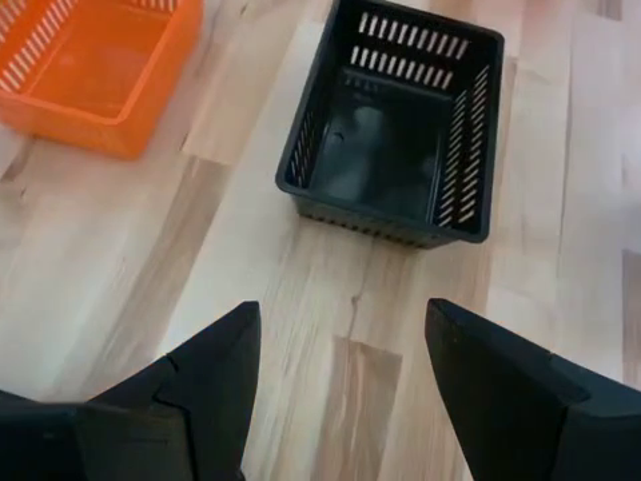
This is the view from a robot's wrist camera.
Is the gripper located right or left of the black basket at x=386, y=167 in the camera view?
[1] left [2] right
1
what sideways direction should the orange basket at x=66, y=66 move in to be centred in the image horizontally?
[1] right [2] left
1
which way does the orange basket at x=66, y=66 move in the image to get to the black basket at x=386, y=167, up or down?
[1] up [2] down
2
